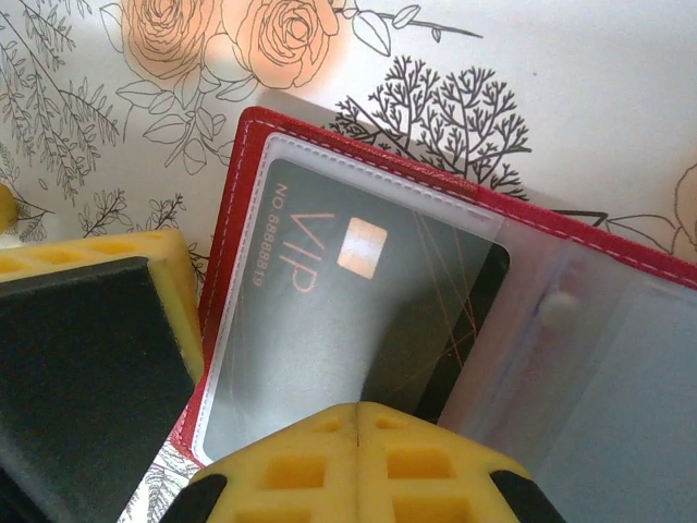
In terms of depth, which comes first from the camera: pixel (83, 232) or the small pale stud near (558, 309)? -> Going with the small pale stud near (558, 309).
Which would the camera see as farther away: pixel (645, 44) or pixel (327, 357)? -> Pixel (327, 357) is further.
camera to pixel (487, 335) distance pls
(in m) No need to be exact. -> The depth is 0.08 meters.
